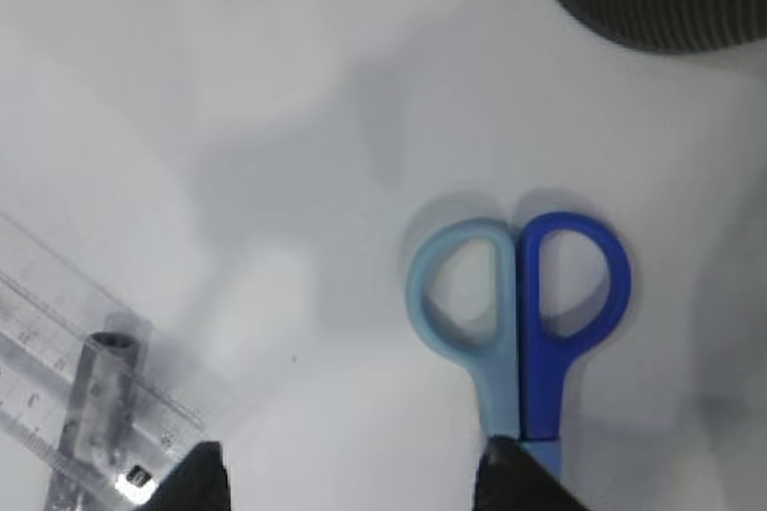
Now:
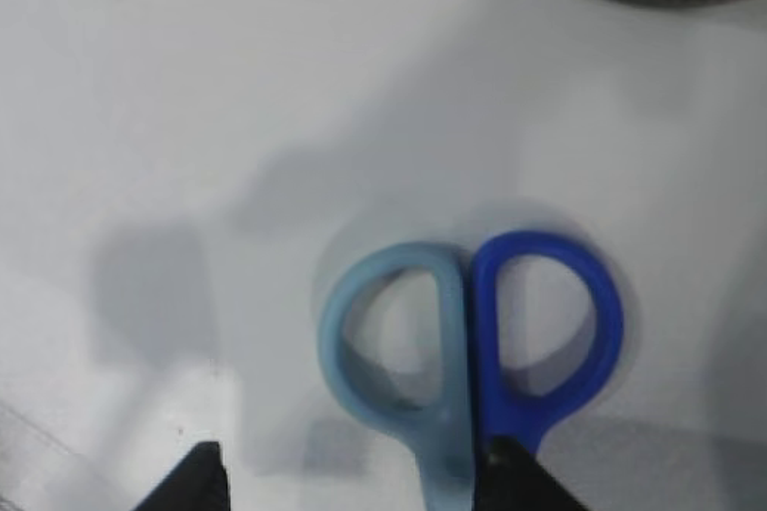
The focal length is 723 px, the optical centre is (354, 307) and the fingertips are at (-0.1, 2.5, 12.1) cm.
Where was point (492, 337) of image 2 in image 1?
[535, 293]
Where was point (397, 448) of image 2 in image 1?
[460, 374]
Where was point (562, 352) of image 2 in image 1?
[584, 304]
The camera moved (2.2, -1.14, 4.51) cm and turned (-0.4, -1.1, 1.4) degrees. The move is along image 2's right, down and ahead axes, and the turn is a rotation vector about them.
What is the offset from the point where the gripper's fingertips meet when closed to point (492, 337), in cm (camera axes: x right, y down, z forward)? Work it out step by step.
Same point in image 1: (535, 293)
Lens distortion: small
Corrected for the turn = (535, 293) rotated by (0.4, 1.1, -1.4) degrees = (549, 283)
Disparity in x = 549 - 492 = 57 px
Pixels from centre = 549 - 354 = 195 px
Depth = (focal length × move right - pixels from centre × move ahead) / disparity = (723 × 2.2 - 195 × 4.51) / 57 = (1590.6 - 879.45) / 57 = 711.15 / 57 = 12.5 cm
Right of the camera = (x - centre x) × depth / focal length = (492 - 354) × 12.5 / 723 = 2.4 cm
Down from the camera = (y - centre y) × depth / focal length = (337 - 307) × 12.5 / 723 = 0.5 cm
Offset = (right, down, depth) - fingertips = (2.4, 0.5, 12.5) - (-0.1, 2.5, 12.1) = (2.5, -2.0, 0.4) cm
Would the fingertips close on that exact spot? maybe
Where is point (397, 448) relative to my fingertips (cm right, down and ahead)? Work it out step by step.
Same point in image 1: (460, 374)
Lens distortion: small
Corrected for the turn = (460, 374) rotated by (0.4, 1.1, -1.4) degrees = (476, 366)
Disparity in y = 366 - 448 = -82 px
Pixels from centre = 366 - 307 = 59 px
Depth = (focal length × move down - pixels from centre × move ahead) / disparity = (723 × (-1.14) - 59 × 4.51) / (-82) = (-824.22 - 266.09) / (-82) = -1090.31 / (-82) = 13.3 cm
Right of the camera = (x - centre x) × depth / focal length = (397 - 354) × 13.3 / 723 = 0.8 cm
Down from the camera = (y - centre y) × depth / focal length = (448 - 307) × 13.3 / 723 = 2.6 cm
Offset = (right, down, depth) - fingertips = (0.8, 2.6, 13.3) - (-0.1, 2.5, 12.1) = (0.9, 0.1, 1.2) cm
Would the fingertips close on that exact spot? maybe
